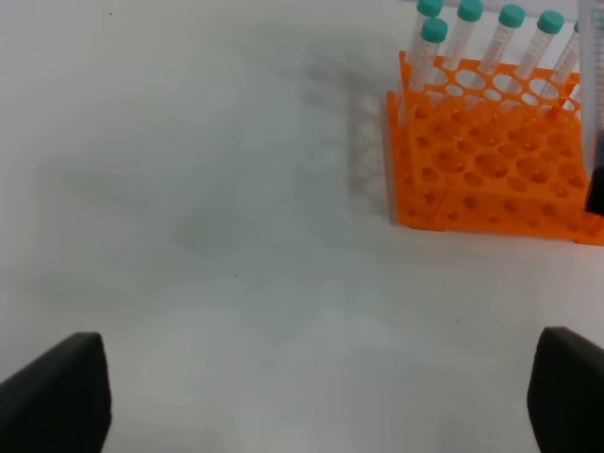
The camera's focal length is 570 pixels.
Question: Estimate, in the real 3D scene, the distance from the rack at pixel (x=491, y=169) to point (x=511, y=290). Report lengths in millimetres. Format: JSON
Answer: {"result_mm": 105}

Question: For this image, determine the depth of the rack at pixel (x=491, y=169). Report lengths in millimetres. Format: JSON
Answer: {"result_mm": 497}

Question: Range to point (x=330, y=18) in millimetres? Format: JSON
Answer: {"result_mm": 660}

